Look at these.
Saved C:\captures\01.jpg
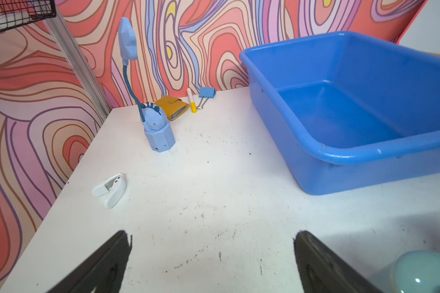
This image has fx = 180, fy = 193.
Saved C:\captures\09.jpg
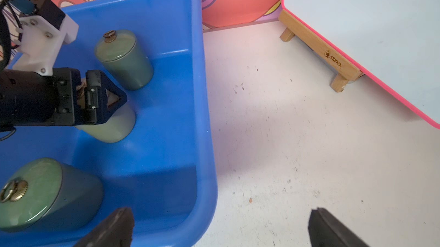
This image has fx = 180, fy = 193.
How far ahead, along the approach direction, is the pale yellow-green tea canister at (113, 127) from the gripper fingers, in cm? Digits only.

21.2

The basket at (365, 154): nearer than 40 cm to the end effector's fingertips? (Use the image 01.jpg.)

Yes

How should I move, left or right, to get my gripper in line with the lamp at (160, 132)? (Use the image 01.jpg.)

left

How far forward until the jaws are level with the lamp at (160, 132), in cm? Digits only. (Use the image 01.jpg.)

28.9

